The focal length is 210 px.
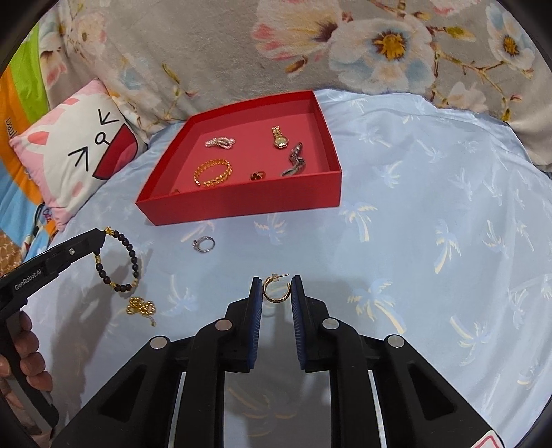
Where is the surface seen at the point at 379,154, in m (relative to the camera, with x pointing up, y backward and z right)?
(0.108, -0.262, 0.143)

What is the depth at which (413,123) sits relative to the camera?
0.269 meters

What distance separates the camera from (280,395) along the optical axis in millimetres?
117

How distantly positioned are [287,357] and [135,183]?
417mm

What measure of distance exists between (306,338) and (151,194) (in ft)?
0.902

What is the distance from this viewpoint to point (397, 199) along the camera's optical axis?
210mm

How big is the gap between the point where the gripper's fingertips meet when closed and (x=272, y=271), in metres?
0.058

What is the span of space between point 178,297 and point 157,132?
551 millimetres

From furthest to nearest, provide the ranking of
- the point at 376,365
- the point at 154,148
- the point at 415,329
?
1. the point at 154,148
2. the point at 415,329
3. the point at 376,365

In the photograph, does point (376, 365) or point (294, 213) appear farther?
point (294, 213)

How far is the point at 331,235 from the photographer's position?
201 mm

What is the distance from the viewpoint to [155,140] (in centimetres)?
52.0

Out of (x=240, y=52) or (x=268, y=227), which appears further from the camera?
(x=240, y=52)

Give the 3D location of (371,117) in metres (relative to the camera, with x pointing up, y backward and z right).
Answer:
(0.191, -0.295, 0.156)

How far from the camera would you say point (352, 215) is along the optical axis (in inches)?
8.31

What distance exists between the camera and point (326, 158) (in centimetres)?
27.2

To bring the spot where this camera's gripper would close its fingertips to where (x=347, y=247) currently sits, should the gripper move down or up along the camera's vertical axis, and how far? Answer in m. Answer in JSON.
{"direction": "up", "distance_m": 0.022}

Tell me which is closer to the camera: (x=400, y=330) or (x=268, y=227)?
(x=400, y=330)

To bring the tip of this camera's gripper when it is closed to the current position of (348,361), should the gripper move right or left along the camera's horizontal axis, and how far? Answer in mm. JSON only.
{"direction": "right", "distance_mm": 21}

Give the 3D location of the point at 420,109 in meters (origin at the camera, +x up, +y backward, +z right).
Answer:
(0.250, -0.311, 0.292)

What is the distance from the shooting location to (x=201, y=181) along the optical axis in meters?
0.296

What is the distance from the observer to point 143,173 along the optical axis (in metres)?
0.377

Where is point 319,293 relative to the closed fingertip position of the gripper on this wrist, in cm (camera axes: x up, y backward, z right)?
(-1.4, -3.6, 3.3)

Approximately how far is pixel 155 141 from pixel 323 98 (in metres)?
0.481

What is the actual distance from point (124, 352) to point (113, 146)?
54.1 cm

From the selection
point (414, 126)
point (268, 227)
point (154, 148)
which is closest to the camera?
point (268, 227)

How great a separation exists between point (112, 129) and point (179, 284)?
1.788 feet
